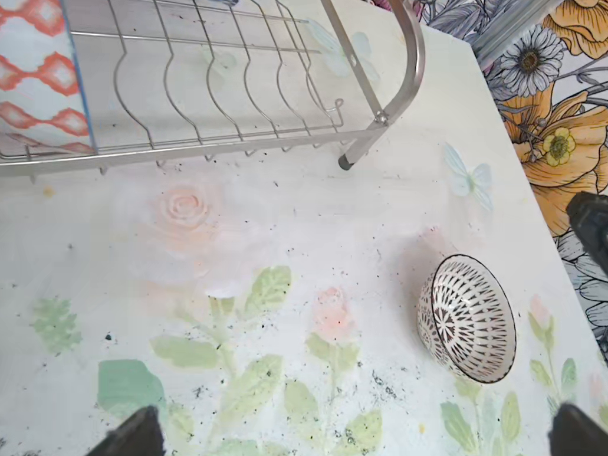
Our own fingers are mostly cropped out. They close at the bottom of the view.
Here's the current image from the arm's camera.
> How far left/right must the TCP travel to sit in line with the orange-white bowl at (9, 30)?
Just about 14.4cm to the left.
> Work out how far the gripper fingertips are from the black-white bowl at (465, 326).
Approximately 35.8cm.
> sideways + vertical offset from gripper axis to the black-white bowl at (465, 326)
Shift 11.8cm to the right and 21.2cm down.
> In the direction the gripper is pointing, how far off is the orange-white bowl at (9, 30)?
I'd say 12.0cm.
